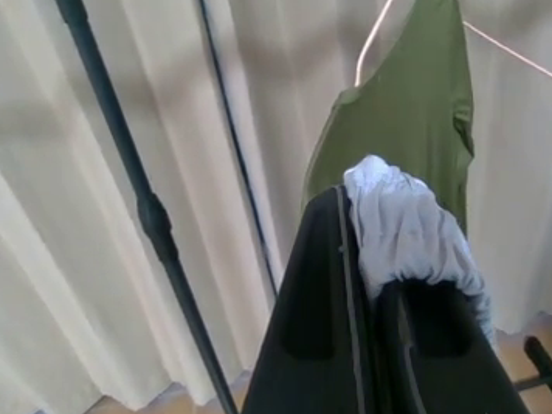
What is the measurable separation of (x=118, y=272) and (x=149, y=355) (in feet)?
0.906

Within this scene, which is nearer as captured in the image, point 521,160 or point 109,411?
point 521,160

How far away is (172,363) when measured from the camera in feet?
4.128

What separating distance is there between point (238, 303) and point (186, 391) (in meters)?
0.356

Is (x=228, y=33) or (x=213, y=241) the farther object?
(x=213, y=241)

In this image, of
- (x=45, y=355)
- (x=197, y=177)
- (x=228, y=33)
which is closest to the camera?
(x=228, y=33)

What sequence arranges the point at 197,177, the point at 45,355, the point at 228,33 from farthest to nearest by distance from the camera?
the point at 45,355 → the point at 197,177 → the point at 228,33

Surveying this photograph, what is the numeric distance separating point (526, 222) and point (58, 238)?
37.08 inches

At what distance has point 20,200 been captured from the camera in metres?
0.883

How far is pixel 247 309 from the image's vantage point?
115.5 centimetres

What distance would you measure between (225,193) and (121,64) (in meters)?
0.275

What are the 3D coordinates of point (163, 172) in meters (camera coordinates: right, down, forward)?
(-0.200, -0.062, 0.933)

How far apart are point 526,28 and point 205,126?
0.560 m

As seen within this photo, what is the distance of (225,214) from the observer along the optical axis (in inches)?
38.34

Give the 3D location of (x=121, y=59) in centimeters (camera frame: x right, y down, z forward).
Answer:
(-23.4, -22.6, 80.0)

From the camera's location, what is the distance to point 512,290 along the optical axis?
1165 millimetres

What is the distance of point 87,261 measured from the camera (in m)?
1.013

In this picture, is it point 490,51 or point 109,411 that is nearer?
point 490,51

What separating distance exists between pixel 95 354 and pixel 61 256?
323 mm

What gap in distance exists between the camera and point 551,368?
116.7cm

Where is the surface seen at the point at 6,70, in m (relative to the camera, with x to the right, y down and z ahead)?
(-0.399, -0.204, 0.789)

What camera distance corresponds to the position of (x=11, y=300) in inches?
42.02

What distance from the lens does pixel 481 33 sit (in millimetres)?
804
